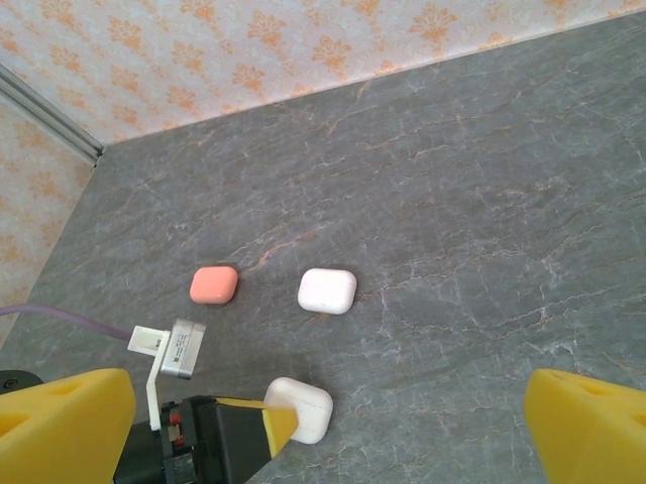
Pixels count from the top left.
<question>Estimate the distance from the camera to the held case at [303, 405]. No need to be exact.</question>
<answer>0.32 meters</answer>
<question>So how far away from us is pixel [414, 21] in this picture? No need to be exact.</question>
<answer>0.50 meters</answer>
<question>Is pixel [396, 143] or is pixel [536, 317] the farther one from the camera?</question>
<answer>pixel [396, 143]</answer>
<question>checking depth order, pixel [396, 354] or the coral case at [214, 285] nearer the camera?</question>
<answer>pixel [396, 354]</answer>
<question>Need depth of pixel [505, 344] from the camera. No need to be exact.</question>
<answer>0.32 meters</answer>
